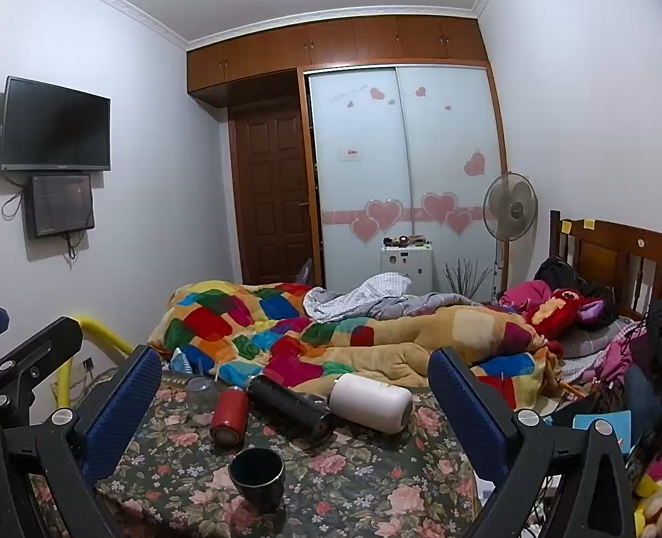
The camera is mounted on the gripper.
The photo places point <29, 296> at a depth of 0.90 m.
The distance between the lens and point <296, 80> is 2.35 m.
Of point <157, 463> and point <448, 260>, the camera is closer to point <157, 463>.
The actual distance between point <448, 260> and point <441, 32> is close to 1.83 m.
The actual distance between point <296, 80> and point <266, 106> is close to 0.57 m.
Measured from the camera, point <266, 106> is 2.80 m away.
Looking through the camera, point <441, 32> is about 1.89 m away.
